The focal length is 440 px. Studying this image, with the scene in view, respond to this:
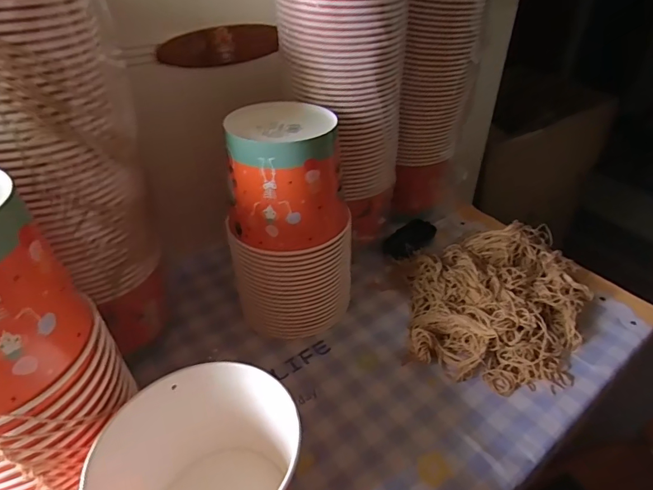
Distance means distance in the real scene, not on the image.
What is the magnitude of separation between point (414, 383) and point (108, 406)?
0.342m

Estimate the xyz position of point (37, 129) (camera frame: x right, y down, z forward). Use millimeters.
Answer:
(-241, -97, 396)

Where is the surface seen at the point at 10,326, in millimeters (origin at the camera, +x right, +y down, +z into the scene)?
(-211, 55, 319)

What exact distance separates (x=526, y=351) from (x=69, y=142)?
56.4cm

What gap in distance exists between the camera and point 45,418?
35.2 centimetres

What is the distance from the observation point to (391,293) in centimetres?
70.2

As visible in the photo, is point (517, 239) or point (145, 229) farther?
point (517, 239)

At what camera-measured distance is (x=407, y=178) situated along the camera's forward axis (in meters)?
0.801

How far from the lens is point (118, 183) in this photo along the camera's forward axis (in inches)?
18.53

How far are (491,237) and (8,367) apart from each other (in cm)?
62.4

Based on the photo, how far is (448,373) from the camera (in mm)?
571

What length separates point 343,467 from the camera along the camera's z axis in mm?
481

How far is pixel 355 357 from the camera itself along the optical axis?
1.967 feet

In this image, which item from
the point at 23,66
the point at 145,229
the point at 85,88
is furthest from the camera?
the point at 145,229

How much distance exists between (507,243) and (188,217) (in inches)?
20.29

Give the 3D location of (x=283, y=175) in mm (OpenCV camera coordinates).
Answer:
(-45, -76, 491)

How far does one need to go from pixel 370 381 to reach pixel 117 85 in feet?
1.427

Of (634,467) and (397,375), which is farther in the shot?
(634,467)

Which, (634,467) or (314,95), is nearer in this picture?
(314,95)

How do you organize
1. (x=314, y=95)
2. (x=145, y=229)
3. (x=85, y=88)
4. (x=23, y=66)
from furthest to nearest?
(x=314, y=95) → (x=145, y=229) → (x=85, y=88) → (x=23, y=66)

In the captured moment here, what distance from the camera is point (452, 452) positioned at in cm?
49.0

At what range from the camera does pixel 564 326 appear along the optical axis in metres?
0.600

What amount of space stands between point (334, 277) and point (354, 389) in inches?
5.90
